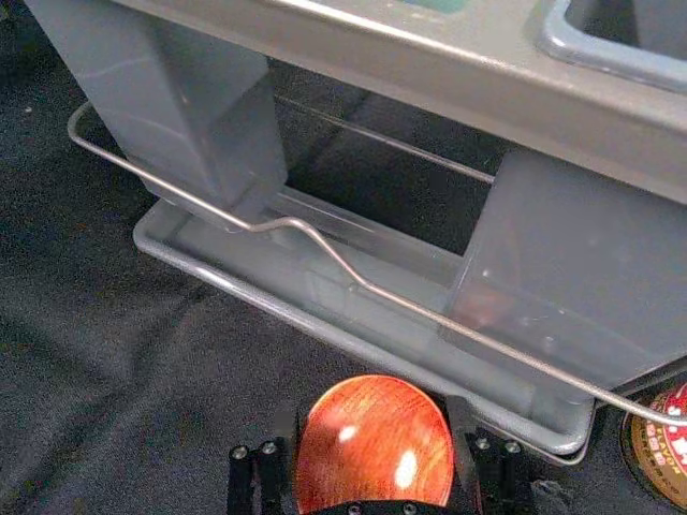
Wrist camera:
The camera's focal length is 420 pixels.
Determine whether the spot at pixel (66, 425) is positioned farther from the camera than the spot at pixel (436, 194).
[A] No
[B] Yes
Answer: [A] No
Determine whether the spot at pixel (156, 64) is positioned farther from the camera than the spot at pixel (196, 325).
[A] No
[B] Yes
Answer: [A] No
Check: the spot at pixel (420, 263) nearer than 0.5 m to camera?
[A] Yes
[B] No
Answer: [A] Yes
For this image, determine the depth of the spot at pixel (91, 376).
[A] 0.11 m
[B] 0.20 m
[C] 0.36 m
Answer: [B] 0.20 m
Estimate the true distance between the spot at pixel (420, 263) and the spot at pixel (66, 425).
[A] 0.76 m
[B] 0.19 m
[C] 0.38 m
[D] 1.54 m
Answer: [B] 0.19 m
